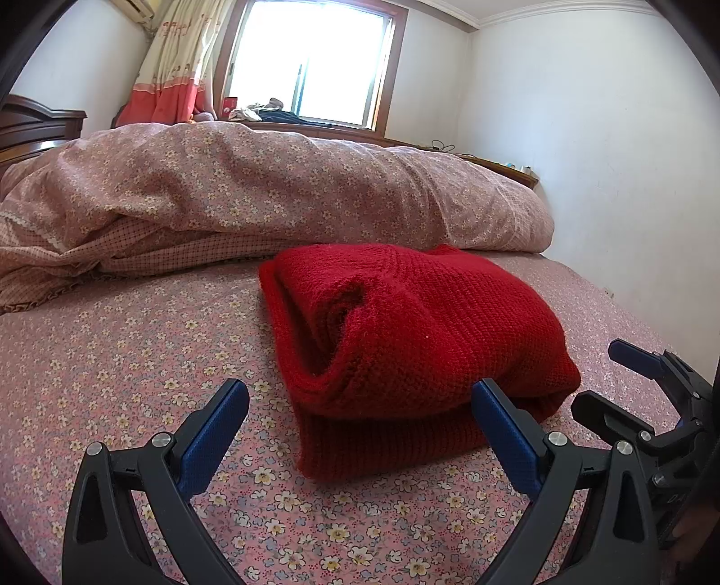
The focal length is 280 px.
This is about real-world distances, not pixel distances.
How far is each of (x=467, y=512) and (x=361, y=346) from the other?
0.398 ft

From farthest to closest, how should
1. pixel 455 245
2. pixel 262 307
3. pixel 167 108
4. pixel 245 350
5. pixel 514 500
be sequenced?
pixel 167 108, pixel 455 245, pixel 262 307, pixel 245 350, pixel 514 500

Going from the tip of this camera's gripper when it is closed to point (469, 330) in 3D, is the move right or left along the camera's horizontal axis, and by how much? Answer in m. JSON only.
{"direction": "right", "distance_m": 0.058}

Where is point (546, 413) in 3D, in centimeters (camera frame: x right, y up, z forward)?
(15.1, -9.0, 17.4)

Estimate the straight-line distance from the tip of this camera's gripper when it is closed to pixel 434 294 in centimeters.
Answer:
5.9

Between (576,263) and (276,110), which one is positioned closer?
(576,263)

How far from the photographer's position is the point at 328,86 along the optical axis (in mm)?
2012

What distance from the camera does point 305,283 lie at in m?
0.16

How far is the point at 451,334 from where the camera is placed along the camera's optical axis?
0.14m

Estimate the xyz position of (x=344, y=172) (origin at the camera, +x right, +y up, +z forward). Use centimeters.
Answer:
(-2.2, 18.3, 36.3)

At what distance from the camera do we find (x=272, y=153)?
0.32 metres

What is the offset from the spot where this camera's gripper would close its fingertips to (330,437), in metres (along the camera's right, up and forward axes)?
(-0.016, -0.036, 0.002)

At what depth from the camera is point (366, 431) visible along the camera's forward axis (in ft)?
0.46

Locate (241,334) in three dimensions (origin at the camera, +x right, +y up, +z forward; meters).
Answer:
(-0.107, -0.029, 0.234)

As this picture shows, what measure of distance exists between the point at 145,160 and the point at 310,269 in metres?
0.32

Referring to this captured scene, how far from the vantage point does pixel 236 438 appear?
0.482 ft

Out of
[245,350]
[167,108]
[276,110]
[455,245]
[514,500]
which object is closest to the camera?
[514,500]

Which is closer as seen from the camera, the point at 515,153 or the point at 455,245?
the point at 455,245

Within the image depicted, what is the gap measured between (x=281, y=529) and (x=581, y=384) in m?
0.32

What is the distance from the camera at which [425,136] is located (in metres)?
2.36

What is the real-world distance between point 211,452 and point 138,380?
156 millimetres

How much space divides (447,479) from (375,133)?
8.970ft

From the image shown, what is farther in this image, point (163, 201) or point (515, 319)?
point (163, 201)

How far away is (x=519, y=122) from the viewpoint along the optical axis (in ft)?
5.19

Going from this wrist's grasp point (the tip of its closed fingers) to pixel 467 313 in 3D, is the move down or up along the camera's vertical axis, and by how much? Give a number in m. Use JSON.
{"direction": "up", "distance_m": 0.028}

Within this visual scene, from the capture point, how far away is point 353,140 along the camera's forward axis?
194.8 cm

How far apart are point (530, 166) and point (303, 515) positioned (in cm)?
226.2
